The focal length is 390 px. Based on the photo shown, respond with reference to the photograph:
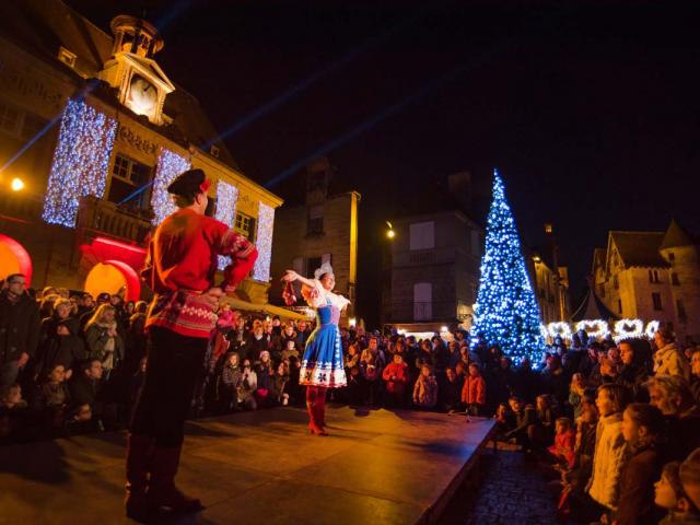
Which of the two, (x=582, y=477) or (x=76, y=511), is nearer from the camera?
(x=76, y=511)

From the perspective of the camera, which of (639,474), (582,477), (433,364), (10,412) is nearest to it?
(639,474)

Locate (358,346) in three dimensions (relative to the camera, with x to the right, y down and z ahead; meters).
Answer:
(0.24, 2.45, 11.41)

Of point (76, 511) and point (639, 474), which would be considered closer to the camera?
point (76, 511)

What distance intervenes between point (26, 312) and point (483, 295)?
48.6 feet

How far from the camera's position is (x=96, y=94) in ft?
43.3

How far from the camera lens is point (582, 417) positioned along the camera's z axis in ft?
17.3

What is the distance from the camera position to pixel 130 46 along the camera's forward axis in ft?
50.7

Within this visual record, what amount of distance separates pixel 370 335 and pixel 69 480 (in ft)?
37.2

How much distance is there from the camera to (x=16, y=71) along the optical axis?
11.4 m

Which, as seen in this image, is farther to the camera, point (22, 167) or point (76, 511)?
point (22, 167)

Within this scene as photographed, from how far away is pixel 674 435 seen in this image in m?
3.30

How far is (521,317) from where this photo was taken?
1540 centimetres

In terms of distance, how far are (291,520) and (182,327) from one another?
1.41 m

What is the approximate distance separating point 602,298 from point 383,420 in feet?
164

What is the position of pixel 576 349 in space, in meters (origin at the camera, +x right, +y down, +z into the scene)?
(6.06, 2.32, 10.38)

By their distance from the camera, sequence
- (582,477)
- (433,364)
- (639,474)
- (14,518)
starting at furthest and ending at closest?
1. (433,364)
2. (582,477)
3. (639,474)
4. (14,518)

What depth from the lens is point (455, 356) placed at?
11188 mm

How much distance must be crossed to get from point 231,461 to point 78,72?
16.1 meters

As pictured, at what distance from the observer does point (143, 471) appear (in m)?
2.45

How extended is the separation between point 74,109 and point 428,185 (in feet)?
68.8

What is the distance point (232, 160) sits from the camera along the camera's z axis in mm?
20562

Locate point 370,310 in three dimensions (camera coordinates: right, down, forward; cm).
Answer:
(139, 326, 2666)
